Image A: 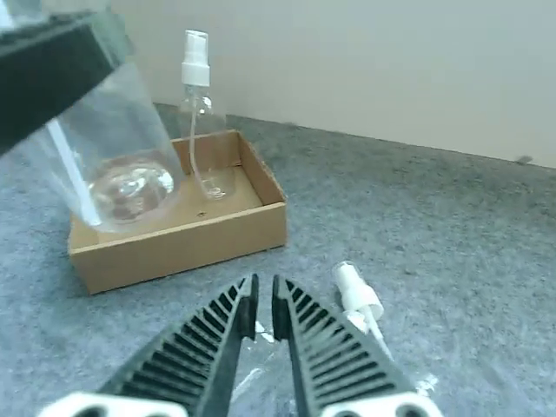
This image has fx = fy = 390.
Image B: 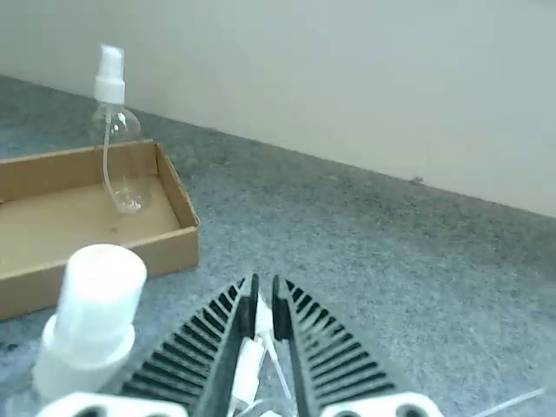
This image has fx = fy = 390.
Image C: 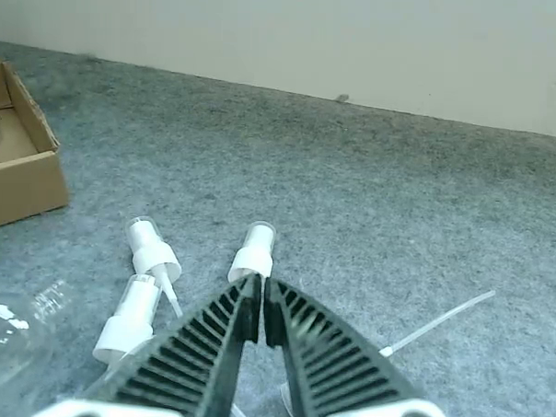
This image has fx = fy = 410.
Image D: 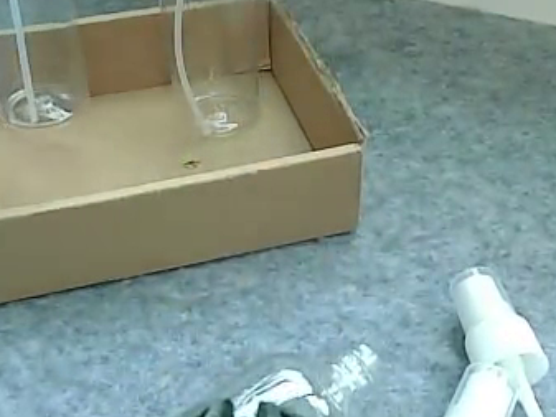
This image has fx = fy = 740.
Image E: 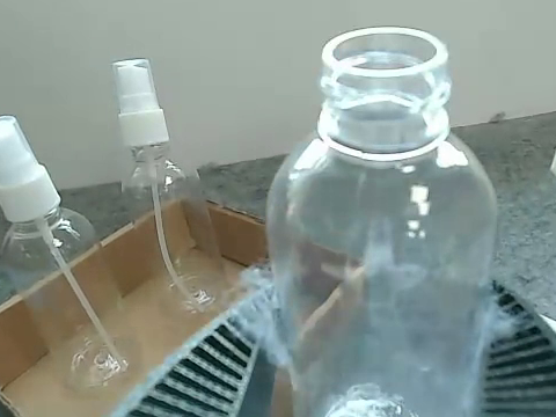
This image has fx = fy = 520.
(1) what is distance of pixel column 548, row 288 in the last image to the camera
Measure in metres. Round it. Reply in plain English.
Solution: From the lens, pixel column 548, row 288 in the last image is about 0.29 m away.
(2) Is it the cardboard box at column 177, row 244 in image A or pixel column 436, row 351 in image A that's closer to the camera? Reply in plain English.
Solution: Between the cardboard box at column 177, row 244 in image A and pixel column 436, row 351 in image A, the one that comes first in depth is pixel column 436, row 351 in image A.
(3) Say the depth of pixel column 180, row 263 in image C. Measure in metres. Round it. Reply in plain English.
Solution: The range from the camera to pixel column 180, row 263 in image C is 0.25 m.
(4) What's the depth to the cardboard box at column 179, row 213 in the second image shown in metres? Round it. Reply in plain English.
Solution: The cardboard box at column 179, row 213 in the second image shown appears at a camera distance of 0.37 m.
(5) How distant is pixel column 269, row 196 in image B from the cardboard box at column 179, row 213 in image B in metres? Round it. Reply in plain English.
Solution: The 3D distance between the cardboard box at column 179, row 213 in image B and pixel column 269, row 196 in image B comes to 0.10 m.
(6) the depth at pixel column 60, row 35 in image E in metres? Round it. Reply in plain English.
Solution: The scene depth at pixel column 60, row 35 in image E is 0.41 m.
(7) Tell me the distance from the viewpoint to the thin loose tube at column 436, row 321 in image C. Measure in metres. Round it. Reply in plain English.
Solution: The scene depth at the thin loose tube at column 436, row 321 in image C is 0.23 m.
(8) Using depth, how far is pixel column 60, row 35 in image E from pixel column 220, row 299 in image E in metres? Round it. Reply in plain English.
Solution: Pixel column 60, row 35 in image E and pixel column 220, row 299 in image E sit about 0.24 m from each other.
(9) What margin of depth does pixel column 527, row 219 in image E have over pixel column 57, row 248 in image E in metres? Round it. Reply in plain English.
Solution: How much farther pixel column 527, row 219 in image E is than pixel column 57, row 248 in image E from the camera: 0.11 m.
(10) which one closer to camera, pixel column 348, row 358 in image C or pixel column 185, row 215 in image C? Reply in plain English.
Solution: In the comparison between pixel column 348, row 358 in image C and pixel column 185, row 215 in image C, the closer to the camera is pixel column 348, row 358 in image C.
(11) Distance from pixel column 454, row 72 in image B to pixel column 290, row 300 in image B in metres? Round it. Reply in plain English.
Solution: The distance from pixel column 290, row 300 in image B to pixel column 454, row 72 in image B is 0.36 m.
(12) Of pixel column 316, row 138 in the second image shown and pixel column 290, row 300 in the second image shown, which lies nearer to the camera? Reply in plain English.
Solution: When pixel column 316, row 138 in the second image shown and pixel column 290, row 300 in the second image shown are compared by distance to the camera, the closer is pixel column 290, row 300 in the second image shown.
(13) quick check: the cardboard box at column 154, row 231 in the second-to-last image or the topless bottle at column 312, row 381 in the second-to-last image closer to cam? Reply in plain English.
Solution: Between the cardboard box at column 154, row 231 in the second-to-last image and the topless bottle at column 312, row 381 in the second-to-last image, the lens is nearest to the topless bottle.
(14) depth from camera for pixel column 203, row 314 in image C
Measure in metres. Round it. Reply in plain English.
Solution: The camera sees pixel column 203, row 314 in image C at a depth of 0.11 m.
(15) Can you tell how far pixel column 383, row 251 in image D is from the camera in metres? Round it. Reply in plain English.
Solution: In camera coordinates, pixel column 383, row 251 in image D has a depth of 0.30 m.
